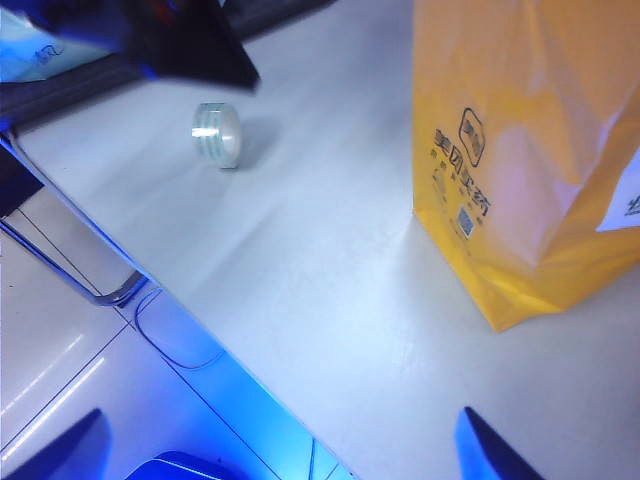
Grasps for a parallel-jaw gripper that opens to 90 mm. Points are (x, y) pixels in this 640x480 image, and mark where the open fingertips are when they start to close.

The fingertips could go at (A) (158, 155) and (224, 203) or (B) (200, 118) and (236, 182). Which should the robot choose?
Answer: B

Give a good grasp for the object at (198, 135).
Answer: [[180, 148], [272, 143]]

